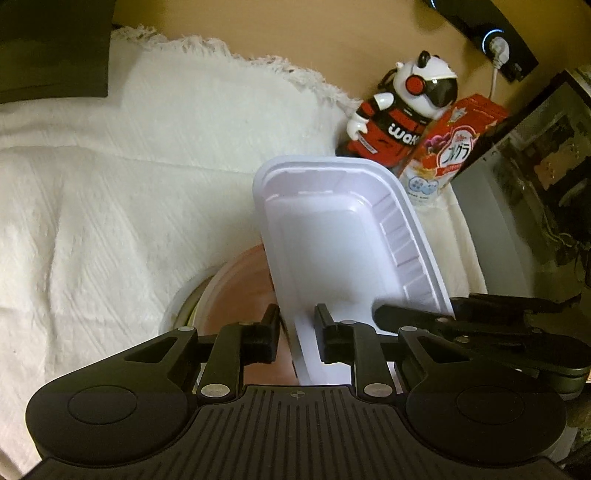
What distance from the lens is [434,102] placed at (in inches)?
11.89

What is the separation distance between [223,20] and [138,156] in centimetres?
22.4

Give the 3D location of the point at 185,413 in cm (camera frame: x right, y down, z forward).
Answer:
(-2.5, 3.8, 5.0)

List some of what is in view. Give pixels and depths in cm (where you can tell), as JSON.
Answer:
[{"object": "round pink bowl", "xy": [243, 280]}, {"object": "red cereal bag", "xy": [450, 155], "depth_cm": 39.6}, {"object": "rectangular tray", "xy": [332, 236], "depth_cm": 19.5}]

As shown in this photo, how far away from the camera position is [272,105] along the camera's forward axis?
0.371 metres

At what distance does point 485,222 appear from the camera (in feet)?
1.495

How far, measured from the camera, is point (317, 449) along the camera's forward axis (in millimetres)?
42

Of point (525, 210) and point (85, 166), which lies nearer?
point (85, 166)

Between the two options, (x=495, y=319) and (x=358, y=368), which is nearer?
(x=358, y=368)

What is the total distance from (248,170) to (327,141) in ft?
0.533

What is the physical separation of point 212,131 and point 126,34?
19.9cm

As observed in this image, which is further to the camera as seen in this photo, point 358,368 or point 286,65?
point 286,65

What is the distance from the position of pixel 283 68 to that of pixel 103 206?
1.049 feet

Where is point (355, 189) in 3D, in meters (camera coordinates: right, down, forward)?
(0.044, -0.039, 0.204)

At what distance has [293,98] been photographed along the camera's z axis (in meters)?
0.388

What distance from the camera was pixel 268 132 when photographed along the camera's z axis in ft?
1.244

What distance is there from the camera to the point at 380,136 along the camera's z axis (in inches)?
14.66

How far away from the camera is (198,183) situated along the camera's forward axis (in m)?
0.327
